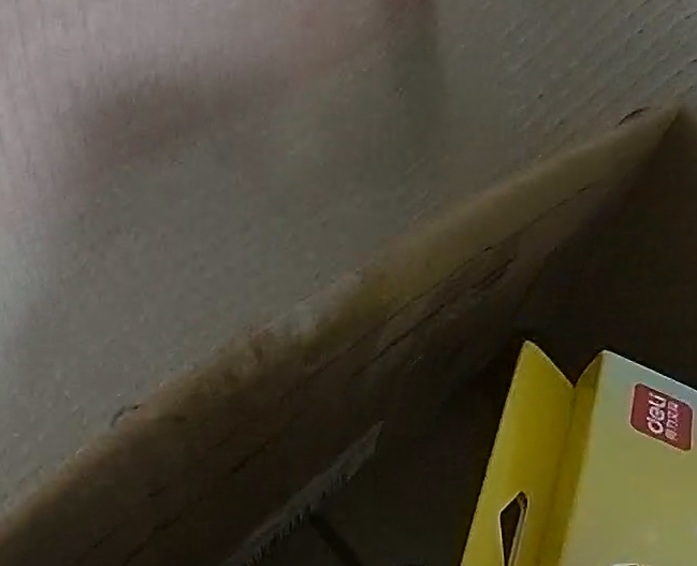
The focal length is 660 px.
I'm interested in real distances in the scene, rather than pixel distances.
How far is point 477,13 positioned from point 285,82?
4.13 inches

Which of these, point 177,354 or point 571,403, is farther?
point 177,354

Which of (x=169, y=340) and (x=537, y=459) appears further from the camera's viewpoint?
(x=169, y=340)

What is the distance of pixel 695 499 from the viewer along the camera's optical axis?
0.136m

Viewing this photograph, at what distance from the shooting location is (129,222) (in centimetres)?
29.4

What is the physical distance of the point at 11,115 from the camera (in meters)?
0.246

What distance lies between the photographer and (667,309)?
240 millimetres

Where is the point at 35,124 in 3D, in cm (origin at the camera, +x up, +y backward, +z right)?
(7.1, -25.6, -13.6)

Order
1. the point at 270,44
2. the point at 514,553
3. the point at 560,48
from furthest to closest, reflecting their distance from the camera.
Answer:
the point at 270,44
the point at 560,48
the point at 514,553

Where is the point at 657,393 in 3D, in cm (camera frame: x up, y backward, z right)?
(-2.8, -15.7, 8.0)

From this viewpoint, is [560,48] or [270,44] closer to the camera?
[560,48]

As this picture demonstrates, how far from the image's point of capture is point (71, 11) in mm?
240

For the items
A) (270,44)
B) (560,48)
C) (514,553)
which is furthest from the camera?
(270,44)

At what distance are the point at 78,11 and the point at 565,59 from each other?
196 mm

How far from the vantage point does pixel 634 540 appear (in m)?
0.127

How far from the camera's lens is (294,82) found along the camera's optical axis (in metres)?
0.319

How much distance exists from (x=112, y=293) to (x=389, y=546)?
0.160 m

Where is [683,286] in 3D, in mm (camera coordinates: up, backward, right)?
(2, -232, 127)

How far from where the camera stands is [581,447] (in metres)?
0.144

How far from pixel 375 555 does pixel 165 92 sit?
22.0 centimetres

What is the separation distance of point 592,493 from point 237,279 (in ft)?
0.683

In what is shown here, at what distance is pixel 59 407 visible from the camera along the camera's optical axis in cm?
25.4

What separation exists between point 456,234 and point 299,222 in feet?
0.608
